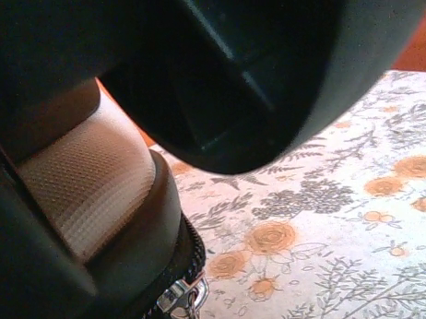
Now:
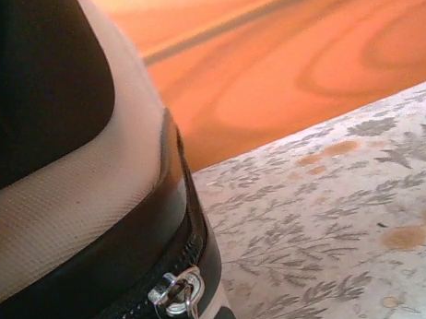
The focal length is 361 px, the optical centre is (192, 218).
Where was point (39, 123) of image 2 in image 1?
moved
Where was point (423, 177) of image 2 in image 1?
[248, 199]
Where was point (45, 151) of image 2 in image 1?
moved
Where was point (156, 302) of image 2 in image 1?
moved
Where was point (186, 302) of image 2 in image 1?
moved
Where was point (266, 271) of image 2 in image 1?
hidden
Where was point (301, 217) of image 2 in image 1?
hidden
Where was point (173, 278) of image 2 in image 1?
moved
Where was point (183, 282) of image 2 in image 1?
moved
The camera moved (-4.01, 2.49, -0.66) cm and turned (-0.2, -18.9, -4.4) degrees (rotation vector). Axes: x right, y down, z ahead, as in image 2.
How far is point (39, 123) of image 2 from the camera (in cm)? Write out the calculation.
Match in image 1: it moved, so can't triangulate
Depth ≈ 7.6 cm
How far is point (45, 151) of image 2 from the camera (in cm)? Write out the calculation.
Match in image 1: it moved, so can't triangulate
Depth ≈ 7.8 cm
